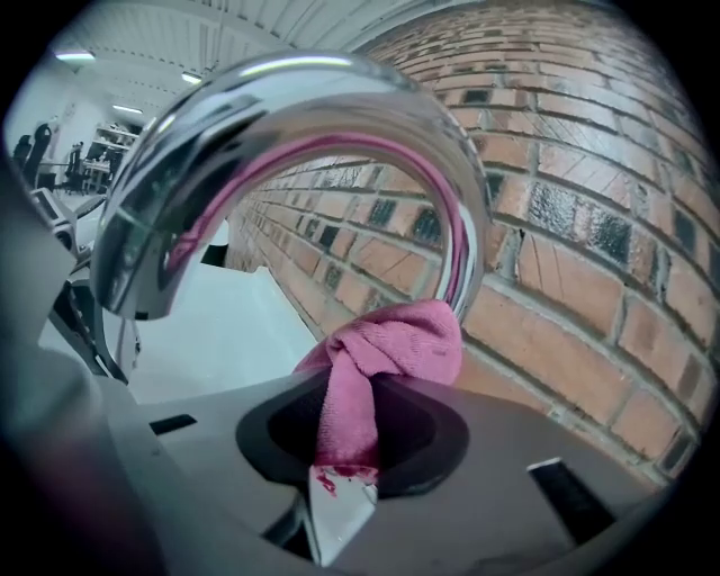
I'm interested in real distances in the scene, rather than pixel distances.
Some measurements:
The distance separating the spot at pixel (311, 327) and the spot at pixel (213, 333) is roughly 20.4 centimetres.
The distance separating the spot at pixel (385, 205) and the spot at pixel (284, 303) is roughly 30.2 centimetres.
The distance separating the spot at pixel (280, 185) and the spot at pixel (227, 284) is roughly 45.8 centimetres.
